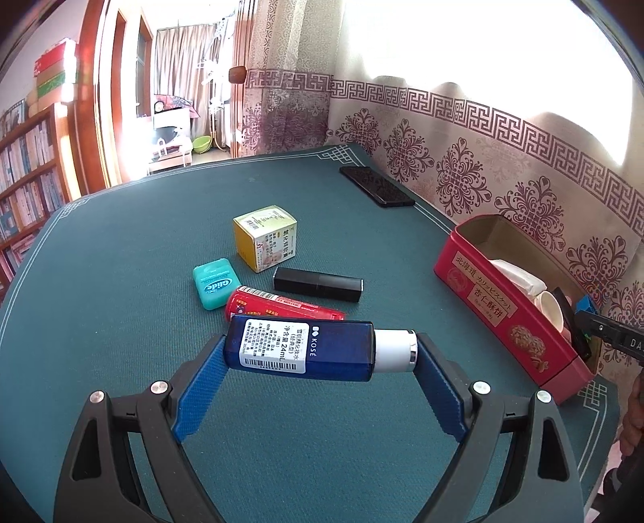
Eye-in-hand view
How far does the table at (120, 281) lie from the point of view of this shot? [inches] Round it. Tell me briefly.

In camera coordinates, the table at (120, 281) has a depth of 8 inches.

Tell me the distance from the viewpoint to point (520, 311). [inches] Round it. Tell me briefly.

The camera sees point (520, 311) at a depth of 7 inches.

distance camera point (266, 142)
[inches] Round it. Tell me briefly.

Relative to the camera, point (266, 142) sits at a depth of 21 inches.

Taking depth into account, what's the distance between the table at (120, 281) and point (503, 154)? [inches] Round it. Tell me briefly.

The table at (120, 281) and point (503, 154) are 21 inches apart.

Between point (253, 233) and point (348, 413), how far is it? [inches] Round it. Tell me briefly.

Point (253, 233) lies at a distance from point (348, 413) of about 7 inches.

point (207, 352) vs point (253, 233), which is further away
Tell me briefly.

Given point (207, 352) and point (253, 233), the farther one from the lens is point (253, 233).

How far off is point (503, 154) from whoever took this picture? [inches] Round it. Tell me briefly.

Point (503, 154) appears at a camera distance of 10 inches.

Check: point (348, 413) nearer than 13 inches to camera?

Yes.

